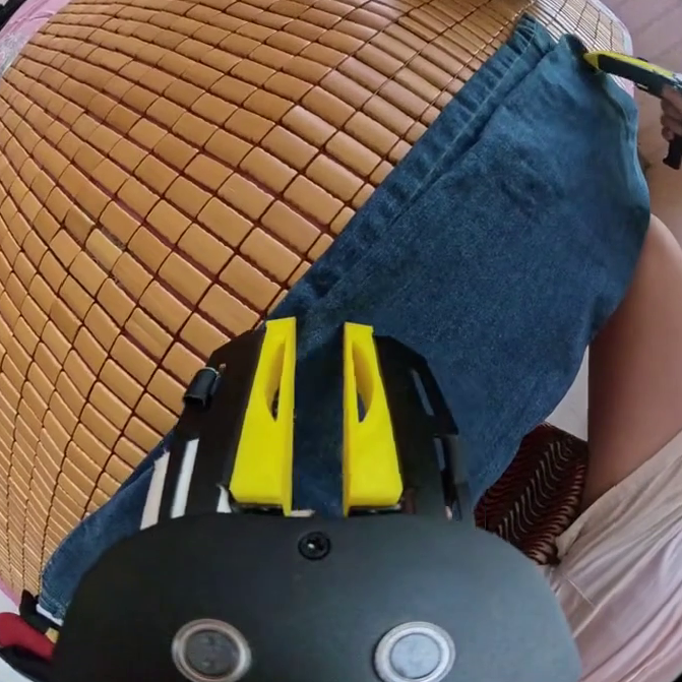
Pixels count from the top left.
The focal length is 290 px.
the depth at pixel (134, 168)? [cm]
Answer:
17.7 centimeters
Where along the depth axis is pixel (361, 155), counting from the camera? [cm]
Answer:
19.3 centimeters
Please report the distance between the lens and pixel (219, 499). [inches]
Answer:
2.3 inches
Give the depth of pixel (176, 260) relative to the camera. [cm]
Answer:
18.6 centimeters
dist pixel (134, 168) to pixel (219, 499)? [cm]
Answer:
26.4 centimeters
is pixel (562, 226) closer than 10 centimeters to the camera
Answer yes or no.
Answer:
No
